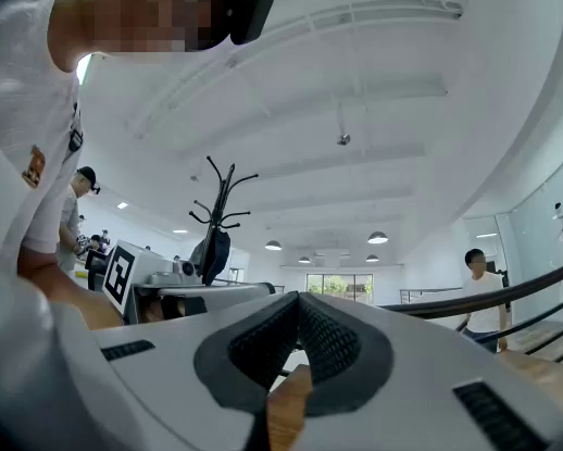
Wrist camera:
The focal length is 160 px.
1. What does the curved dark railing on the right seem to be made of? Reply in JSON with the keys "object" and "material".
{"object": "curved dark railing", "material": "metal"}
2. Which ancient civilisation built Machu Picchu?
The Inca
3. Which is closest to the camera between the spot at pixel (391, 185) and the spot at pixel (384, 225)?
spot at pixel (391, 185)
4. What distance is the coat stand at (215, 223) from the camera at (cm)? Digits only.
91
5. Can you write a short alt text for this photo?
A low wide-angle view of a bright white room with a dark coat stand, several people and hanging lamps.
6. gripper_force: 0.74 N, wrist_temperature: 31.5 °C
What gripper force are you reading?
0.74 N
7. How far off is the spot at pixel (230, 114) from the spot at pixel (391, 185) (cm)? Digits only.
427
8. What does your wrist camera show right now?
I see a pale gripper with dark textured fingers in the foreground, and beyond it a white room with people, a coat stand, a black-and-white square marker, a curved dark railing and a window at the far end.
